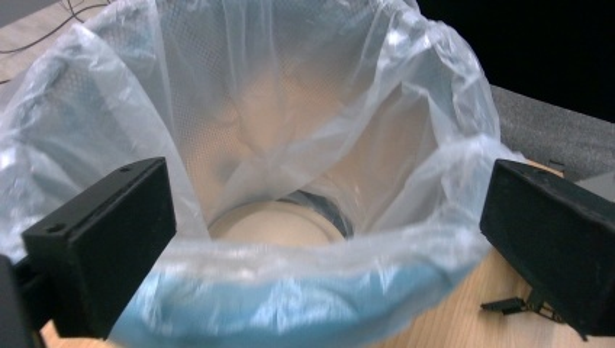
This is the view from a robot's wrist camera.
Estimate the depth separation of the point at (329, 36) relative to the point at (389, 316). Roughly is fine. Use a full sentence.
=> Compared with the point at (389, 316), the point at (329, 36) is farther from the lens by 14 centimetres.
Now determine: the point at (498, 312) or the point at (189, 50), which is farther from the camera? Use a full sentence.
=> Comparing the point at (189, 50) and the point at (498, 312), the more distant object is the point at (498, 312).
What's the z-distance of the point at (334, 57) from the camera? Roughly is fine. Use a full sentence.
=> Measured from the camera, the point at (334, 57) is 25 centimetres away.
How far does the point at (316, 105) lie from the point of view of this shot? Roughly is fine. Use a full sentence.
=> Along the camera's viewing axis, the point at (316, 105) is 29 centimetres out.
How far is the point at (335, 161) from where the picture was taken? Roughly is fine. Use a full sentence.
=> The point at (335, 161) is at a depth of 32 centimetres.
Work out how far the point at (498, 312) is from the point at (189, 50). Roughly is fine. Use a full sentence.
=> The distance of the point at (498, 312) from the point at (189, 50) is about 42 centimetres.
